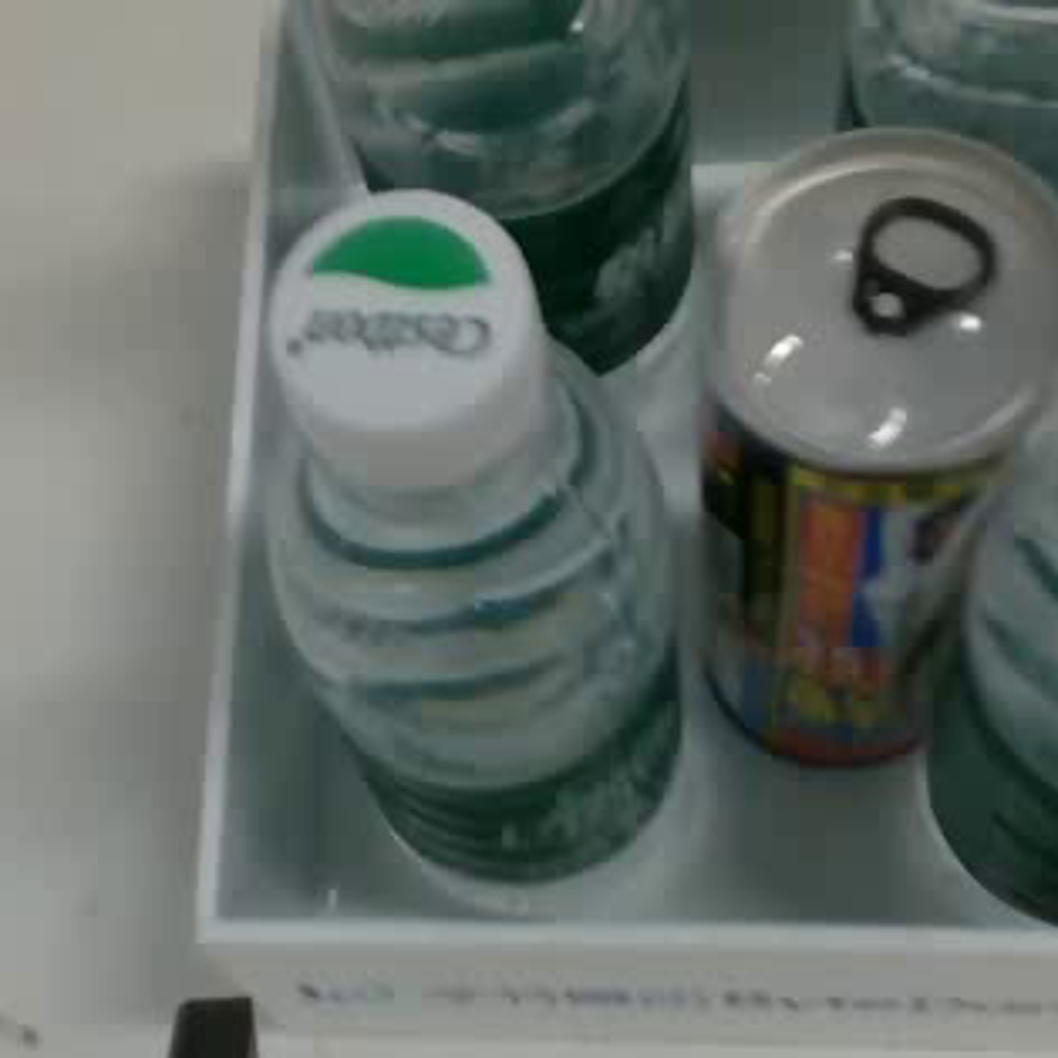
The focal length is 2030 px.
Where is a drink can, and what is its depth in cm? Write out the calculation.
Pixel: (901, 271)
Opposite edges: (710, 439), (1012, 454)
Size in pixels = sqrt((1012 - 710)**2 + (454 - 439)**2) = 302 px
Actual size ~ 4.3 cm
Distance from the camera = focal length * actual size / size in pixels = 2030 * 4.3 / 302 = 28.9 cm
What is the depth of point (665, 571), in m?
0.308
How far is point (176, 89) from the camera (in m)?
0.487
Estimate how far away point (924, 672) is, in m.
0.353
